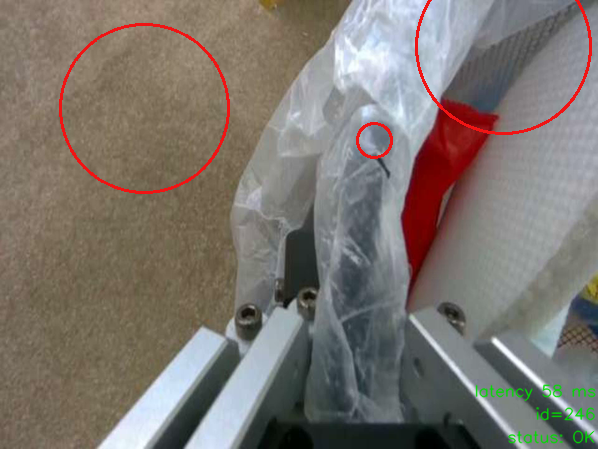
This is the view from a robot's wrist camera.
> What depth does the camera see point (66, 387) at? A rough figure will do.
12 inches
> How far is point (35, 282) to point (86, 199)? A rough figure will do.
3 inches
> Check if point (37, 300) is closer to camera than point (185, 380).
no
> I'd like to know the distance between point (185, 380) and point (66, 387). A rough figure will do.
12 inches
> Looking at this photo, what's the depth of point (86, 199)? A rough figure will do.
14 inches
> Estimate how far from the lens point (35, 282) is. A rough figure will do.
12 inches
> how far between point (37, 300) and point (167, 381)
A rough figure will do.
13 inches
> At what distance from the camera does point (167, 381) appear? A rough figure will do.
3 inches
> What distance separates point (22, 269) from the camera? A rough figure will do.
12 inches
